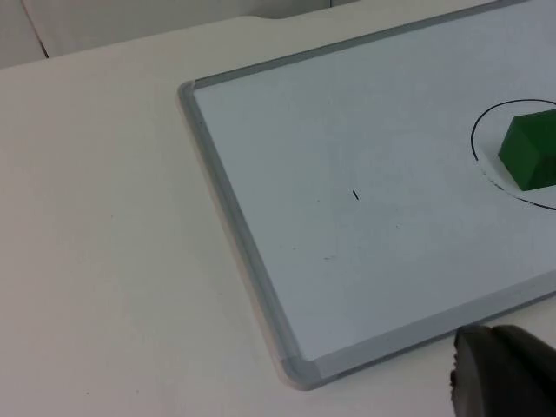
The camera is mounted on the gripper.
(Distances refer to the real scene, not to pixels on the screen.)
From point [125, 400] to point [524, 58] it is 57 cm.
From point [263, 32] to point [224, 315] it is 42 cm.
From point [446, 207] to point [339, 381] it is 20 cm.
From the viewpoint of this photo, point [339, 381] is 40 cm away.
The estimated depth of point [125, 400] from the camera is 40 cm.
The range from the camera to point [524, 58] is 63 cm.
